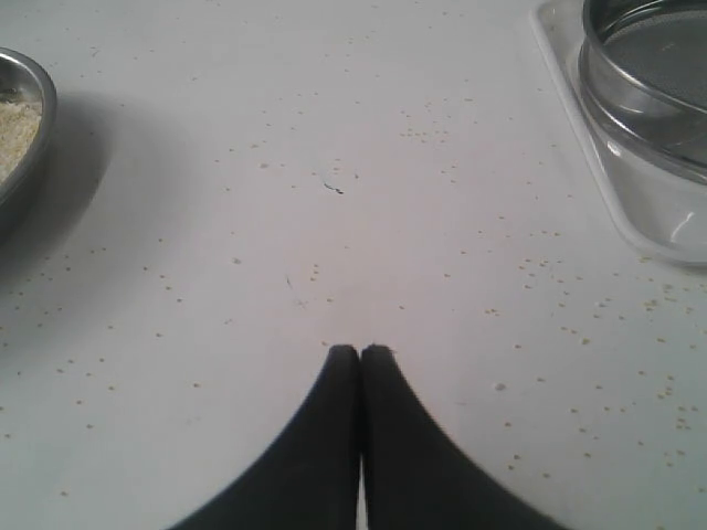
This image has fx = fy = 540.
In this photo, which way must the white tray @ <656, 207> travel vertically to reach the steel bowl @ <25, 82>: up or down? Up
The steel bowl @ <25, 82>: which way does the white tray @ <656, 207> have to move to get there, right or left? Left
